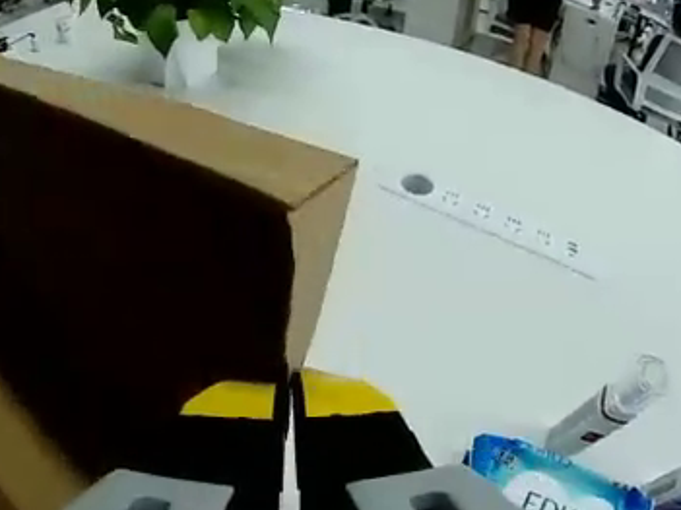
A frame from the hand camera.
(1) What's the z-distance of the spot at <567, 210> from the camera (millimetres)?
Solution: About 491 mm
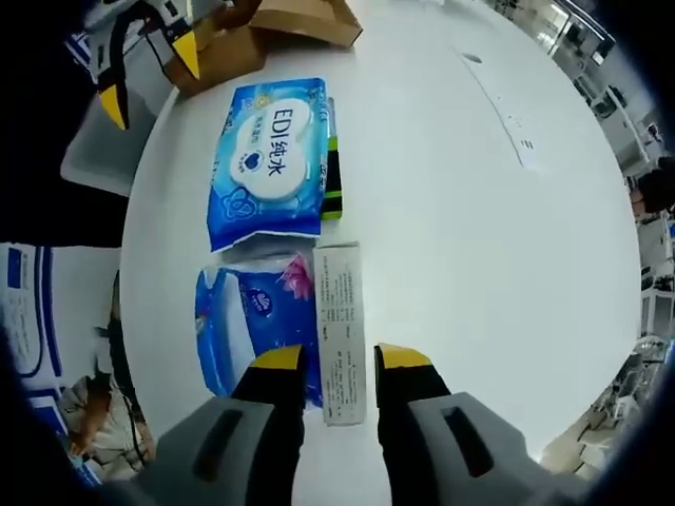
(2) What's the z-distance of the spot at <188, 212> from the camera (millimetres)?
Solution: About 209 mm
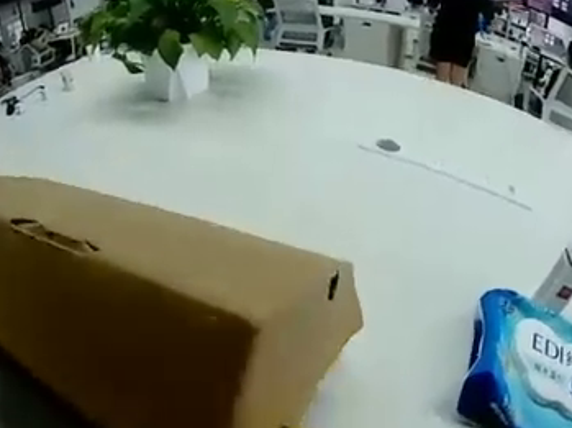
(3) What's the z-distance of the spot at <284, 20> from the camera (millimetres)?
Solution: About 3062 mm
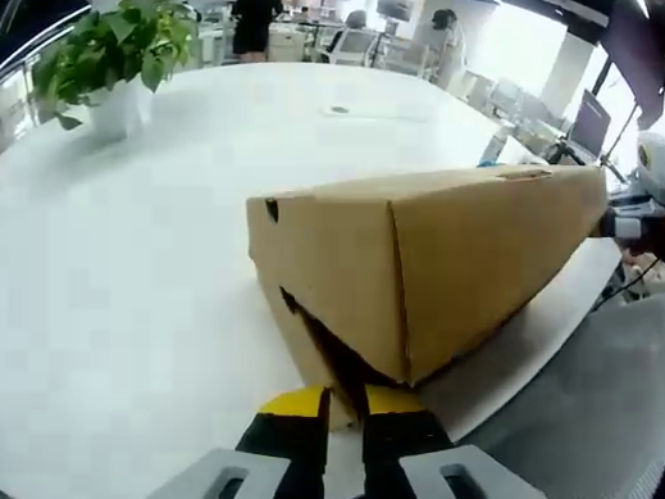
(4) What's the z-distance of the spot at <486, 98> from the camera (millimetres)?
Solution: About 3553 mm
